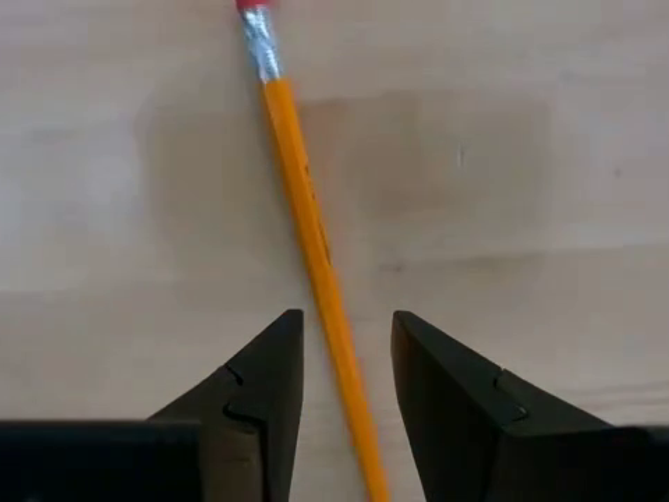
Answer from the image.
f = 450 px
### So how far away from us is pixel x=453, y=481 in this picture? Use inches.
Depth: 2.9in.

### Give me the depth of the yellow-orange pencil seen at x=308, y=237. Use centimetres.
Close to 12.2cm.

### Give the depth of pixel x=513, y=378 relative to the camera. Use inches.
It's roughly 2.9in from the lens.

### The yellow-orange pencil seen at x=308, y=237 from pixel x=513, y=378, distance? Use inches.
Roughly 2.6in in a straight line.

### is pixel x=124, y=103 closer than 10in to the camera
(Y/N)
Y

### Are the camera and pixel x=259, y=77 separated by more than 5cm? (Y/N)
Y

